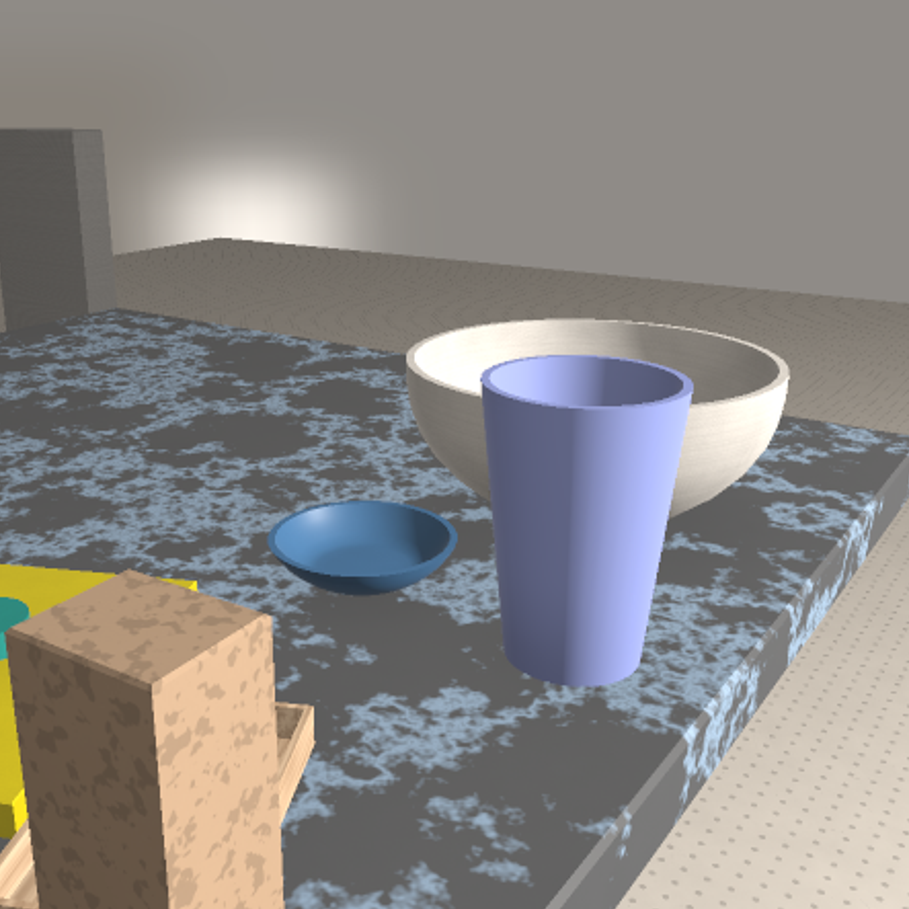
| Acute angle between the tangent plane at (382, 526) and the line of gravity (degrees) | 44° |
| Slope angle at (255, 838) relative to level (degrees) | 90° |
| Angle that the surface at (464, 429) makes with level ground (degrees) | 81° |
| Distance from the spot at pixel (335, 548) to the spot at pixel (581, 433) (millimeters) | 164 mm |
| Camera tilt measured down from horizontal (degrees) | 19° |
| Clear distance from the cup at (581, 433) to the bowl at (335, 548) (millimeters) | 33 mm |
